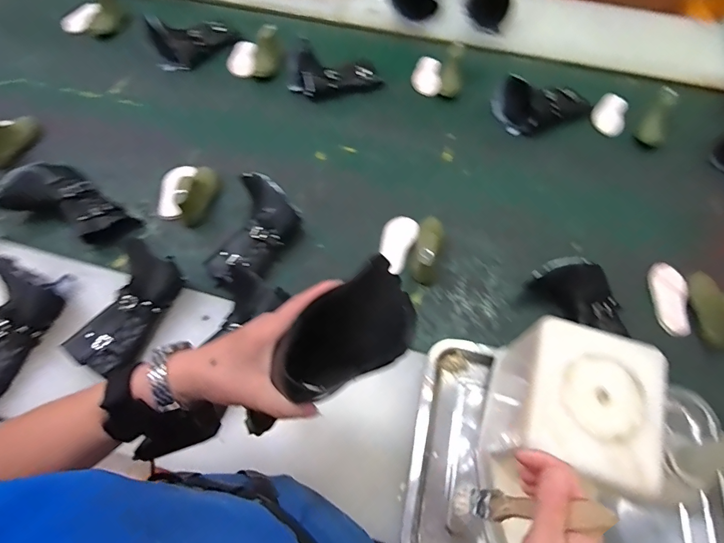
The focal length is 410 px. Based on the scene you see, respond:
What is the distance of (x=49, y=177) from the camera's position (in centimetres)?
74.3

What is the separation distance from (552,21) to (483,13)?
19.8 centimetres

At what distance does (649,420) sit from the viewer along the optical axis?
39.2 cm

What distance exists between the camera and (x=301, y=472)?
519 millimetres

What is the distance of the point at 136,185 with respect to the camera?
1.024 m

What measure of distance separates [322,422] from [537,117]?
2.532ft

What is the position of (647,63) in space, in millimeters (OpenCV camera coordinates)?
(726, -527, 1045)

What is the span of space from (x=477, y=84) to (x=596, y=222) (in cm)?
41.8

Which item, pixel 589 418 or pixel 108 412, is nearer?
pixel 108 412

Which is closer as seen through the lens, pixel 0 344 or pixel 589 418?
pixel 589 418

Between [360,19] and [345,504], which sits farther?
[360,19]

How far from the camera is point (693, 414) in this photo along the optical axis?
1.784ft

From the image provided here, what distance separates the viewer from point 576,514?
10.22 inches

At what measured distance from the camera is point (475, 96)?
37.73 inches

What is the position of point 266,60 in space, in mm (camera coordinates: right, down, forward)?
(-234, -514, 1009)

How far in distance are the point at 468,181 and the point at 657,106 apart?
45.6 cm

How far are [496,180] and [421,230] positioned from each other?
27.7 centimetres

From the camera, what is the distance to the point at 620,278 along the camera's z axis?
2.673ft

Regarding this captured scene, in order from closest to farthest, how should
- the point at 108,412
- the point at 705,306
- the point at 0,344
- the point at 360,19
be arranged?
the point at 108,412 → the point at 0,344 → the point at 705,306 → the point at 360,19

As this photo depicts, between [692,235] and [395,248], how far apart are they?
1.980ft

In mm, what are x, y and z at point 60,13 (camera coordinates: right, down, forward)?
(-803, -686, 1104)

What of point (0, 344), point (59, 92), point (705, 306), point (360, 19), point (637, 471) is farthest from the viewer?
point (360, 19)

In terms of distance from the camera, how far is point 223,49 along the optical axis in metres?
1.058
